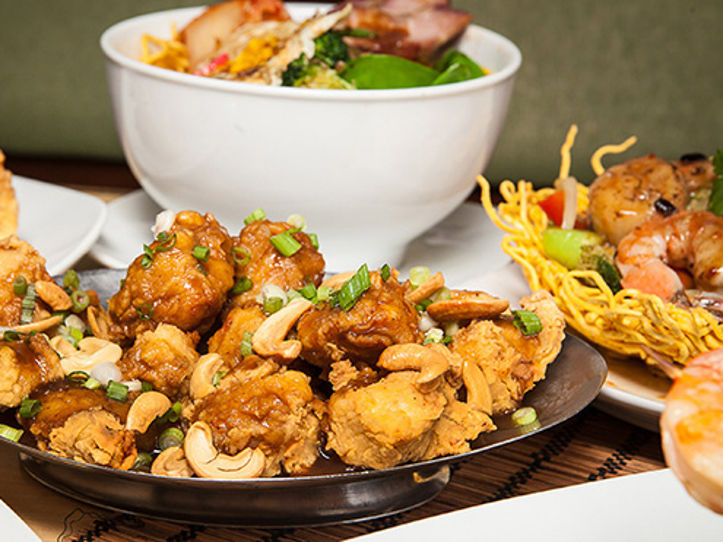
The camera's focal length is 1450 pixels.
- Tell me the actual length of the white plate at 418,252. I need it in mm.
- 215 mm
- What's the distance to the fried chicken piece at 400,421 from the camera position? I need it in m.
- 0.488 m
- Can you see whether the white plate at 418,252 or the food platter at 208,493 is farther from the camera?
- the white plate
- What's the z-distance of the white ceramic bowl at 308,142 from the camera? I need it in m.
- 0.674 m
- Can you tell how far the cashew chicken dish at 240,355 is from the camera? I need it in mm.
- 539 mm
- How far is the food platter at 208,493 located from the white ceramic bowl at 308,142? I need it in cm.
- 21.9 cm
